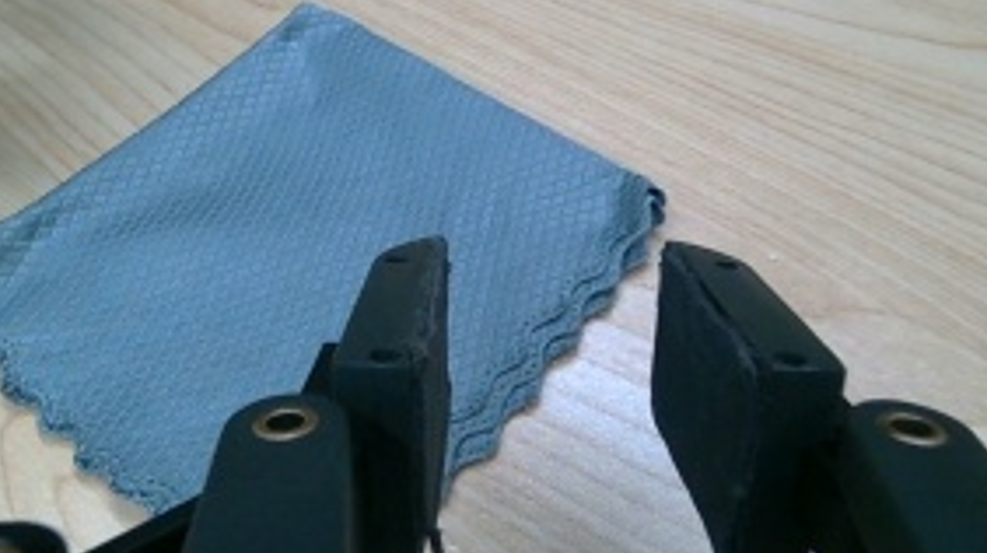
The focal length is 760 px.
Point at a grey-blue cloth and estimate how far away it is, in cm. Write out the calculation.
Location: (152, 295)
Edges: (79, 449), (543, 128)
Size in the image = sqrt((543 - 79)^2 + (449 - 128)^2) = 564 px
Real size ≈ 12.4 cm
Depth = focal length * real size / size in the image = 760 * 12.4 / 564 = 16.7 cm
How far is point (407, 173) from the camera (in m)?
0.188
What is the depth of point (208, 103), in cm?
20.3
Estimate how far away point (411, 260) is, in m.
0.094
